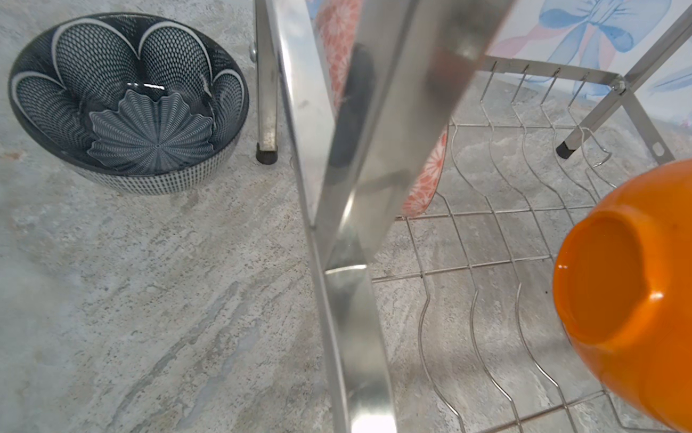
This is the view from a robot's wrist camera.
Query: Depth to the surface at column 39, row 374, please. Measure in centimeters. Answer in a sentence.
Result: The camera sees the surface at column 39, row 374 at a depth of 18.8 cm.
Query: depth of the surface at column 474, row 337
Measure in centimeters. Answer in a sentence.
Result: Seen from the camera, the surface at column 474, row 337 lies at a depth of 24.6 cm.
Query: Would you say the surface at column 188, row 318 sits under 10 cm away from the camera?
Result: no
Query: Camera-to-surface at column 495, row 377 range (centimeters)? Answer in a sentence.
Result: In camera coordinates, the surface at column 495, row 377 has a depth of 23.5 cm.
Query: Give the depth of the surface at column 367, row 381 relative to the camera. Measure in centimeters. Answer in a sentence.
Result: The range from the camera to the surface at column 367, row 381 is 7.2 cm.
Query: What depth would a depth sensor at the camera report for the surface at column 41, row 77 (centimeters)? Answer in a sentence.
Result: In this image, the depth of the surface at column 41, row 77 is roughly 22.1 cm.
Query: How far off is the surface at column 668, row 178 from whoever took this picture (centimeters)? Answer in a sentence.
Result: The surface at column 668, row 178 is at a depth of 13.4 cm.
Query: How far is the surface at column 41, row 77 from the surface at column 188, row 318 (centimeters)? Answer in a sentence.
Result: In the real scene, the surface at column 41, row 77 and the surface at column 188, row 318 are separated by 14.5 cm, point to point.
